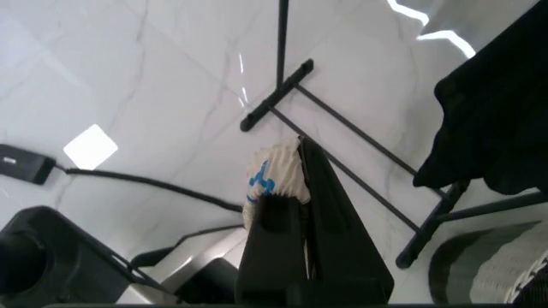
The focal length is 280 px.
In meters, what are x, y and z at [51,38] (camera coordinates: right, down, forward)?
(-0.933, -0.491, 1.156)

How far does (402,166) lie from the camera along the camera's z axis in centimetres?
100.5

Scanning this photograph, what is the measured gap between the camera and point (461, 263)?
699 mm

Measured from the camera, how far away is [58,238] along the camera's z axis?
434mm

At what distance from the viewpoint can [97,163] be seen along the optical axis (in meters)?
0.997

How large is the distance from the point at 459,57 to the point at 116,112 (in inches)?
56.03

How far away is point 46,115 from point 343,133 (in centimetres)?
114.2

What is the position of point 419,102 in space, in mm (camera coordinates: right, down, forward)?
(595, -206, 1099)

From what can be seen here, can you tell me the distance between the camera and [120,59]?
3.709 ft

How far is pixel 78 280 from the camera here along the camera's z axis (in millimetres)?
419

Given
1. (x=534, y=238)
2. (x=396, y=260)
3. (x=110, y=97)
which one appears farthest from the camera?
(x=110, y=97)

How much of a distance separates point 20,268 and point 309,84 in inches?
39.15

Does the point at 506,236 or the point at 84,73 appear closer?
the point at 506,236

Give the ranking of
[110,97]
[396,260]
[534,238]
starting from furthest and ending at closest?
[110,97] → [396,260] → [534,238]

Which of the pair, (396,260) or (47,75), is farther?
(47,75)

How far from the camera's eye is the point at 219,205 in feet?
3.129

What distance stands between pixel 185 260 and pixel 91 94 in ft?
2.698

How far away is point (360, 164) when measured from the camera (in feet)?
3.313

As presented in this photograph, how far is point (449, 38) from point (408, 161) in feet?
2.007

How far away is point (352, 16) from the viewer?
1221 mm

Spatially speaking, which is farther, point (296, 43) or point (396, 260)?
point (296, 43)

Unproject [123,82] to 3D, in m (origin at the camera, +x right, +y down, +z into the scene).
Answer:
(-0.593, -0.285, 1.099)

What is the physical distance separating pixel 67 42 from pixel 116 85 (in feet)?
1.055
